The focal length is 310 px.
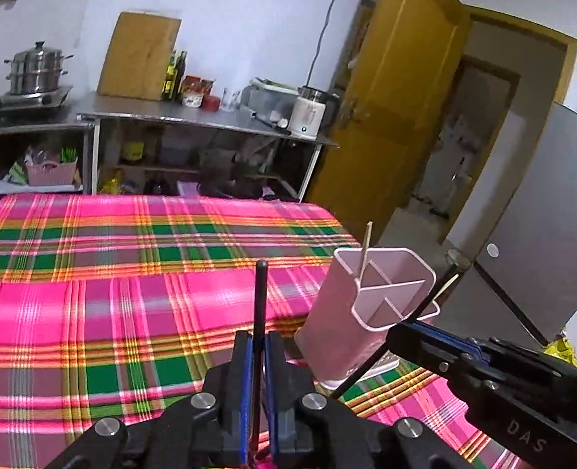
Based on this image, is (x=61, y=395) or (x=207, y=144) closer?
(x=61, y=395)

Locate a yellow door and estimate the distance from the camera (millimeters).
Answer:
[405, 82], 1576 millimeters

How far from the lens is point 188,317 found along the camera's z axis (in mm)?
363

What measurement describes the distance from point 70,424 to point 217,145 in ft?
5.075

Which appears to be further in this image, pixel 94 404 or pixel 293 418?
pixel 94 404

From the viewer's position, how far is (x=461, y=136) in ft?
11.253

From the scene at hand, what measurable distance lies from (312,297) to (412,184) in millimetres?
3313

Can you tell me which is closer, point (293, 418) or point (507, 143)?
point (293, 418)

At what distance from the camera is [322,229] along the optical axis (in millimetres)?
705

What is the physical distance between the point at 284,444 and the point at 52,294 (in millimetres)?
385

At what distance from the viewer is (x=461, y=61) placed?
2710mm

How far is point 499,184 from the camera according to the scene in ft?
8.043

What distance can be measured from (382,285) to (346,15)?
184.5 centimetres

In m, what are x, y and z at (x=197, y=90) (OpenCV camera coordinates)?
(-0.441, -0.737, 1.395)

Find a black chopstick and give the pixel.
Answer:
[261,295]

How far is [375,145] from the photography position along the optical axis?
1.751 meters

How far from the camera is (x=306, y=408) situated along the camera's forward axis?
74mm

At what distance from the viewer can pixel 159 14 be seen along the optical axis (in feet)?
3.740

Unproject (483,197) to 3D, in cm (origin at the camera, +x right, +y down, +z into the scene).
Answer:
(193.7, -40.0, 262.1)

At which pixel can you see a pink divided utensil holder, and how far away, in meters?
(344, 325), 0.319 meters
